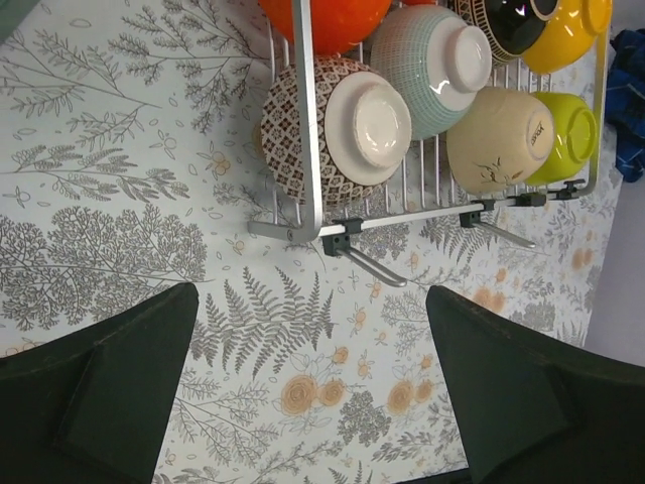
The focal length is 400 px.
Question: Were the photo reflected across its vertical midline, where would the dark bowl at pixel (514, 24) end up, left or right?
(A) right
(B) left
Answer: (B) left

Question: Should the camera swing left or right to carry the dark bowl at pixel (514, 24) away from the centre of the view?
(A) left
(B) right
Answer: (A) left

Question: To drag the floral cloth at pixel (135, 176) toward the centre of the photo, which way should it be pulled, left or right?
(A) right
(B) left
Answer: (A) right

